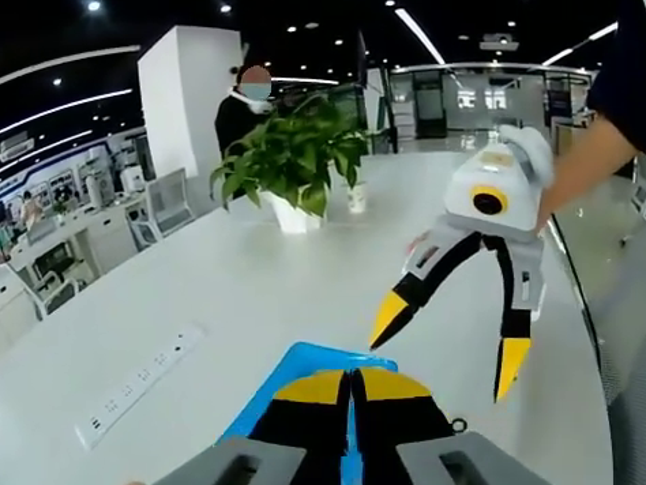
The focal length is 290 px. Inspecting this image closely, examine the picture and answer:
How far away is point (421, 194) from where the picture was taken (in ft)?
2.890

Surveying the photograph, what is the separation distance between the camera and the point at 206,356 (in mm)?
381

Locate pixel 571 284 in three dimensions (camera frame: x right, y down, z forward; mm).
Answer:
(407, 72, 340)

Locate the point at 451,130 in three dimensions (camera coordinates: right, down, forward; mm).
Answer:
(2579, -2300, 5109)

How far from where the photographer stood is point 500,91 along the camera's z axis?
14.028 ft

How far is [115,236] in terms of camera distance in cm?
199.9

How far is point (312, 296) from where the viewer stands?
1.587ft

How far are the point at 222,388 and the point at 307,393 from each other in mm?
298

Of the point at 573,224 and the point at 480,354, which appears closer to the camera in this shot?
the point at 480,354

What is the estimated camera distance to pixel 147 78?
2655 millimetres

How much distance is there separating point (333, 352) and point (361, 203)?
1.921 ft

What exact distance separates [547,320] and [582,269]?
6.467ft

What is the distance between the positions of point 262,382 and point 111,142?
5980 millimetres

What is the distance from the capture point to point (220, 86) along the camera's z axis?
113.79 inches

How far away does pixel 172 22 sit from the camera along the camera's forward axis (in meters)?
2.231

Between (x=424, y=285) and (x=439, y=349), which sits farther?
(x=439, y=349)

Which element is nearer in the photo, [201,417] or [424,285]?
[424,285]

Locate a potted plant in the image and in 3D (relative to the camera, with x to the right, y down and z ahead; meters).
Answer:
(293, 164), at (-0.066, -0.171, 0.613)
